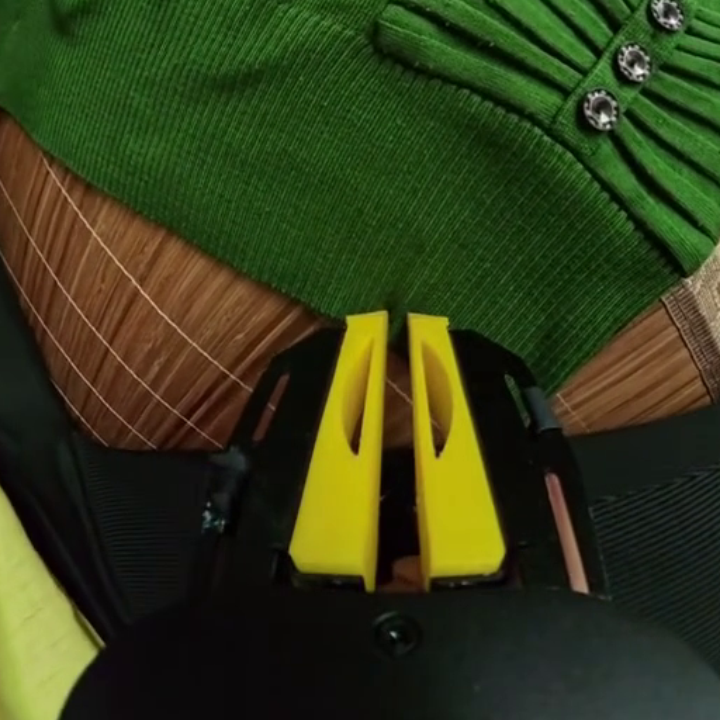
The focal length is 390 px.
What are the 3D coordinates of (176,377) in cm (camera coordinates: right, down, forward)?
(-11.0, 1.1, 22.5)

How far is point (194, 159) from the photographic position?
0.152 metres

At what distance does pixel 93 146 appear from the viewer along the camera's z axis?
0.162 m

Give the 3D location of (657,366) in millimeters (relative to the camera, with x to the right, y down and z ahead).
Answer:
(145, 5, 158)

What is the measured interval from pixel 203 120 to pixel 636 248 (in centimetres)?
18.6

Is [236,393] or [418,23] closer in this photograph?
[418,23]

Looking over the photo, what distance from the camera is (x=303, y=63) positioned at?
12.2 cm

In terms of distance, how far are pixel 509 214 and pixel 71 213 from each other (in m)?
0.239

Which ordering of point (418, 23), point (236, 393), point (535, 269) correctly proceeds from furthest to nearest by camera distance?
1. point (236, 393)
2. point (535, 269)
3. point (418, 23)

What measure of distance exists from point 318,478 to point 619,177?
142 mm

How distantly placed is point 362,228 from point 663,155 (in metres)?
0.125

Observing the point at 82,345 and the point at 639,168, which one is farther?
the point at 82,345

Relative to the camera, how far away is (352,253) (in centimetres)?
15.8

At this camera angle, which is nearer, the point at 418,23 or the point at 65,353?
the point at 418,23

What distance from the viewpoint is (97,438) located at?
0.289m

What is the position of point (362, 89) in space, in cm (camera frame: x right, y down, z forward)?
(-0.2, -9.7, 12.3)

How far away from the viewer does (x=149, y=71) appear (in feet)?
0.449

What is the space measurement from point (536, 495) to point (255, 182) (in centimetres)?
15.0

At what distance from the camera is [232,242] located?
167mm

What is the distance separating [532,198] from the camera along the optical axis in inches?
5.08

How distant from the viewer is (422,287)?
6.24 inches

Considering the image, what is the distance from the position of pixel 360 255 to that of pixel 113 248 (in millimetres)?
145

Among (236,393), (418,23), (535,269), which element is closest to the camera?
(418,23)
